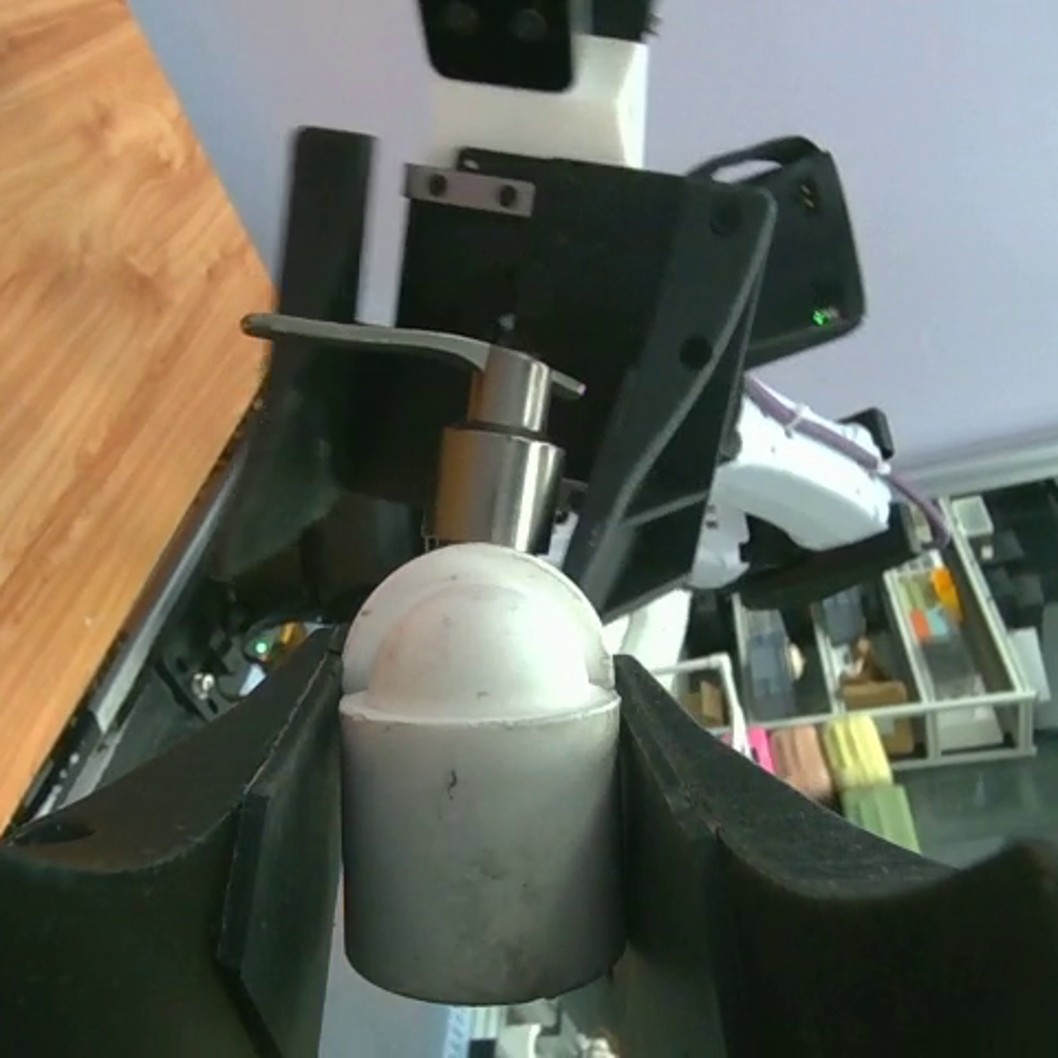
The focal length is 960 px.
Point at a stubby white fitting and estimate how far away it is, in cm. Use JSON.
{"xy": [481, 704], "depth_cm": 10.6}
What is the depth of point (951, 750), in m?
4.166
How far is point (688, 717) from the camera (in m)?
0.108
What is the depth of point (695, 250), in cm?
22.3
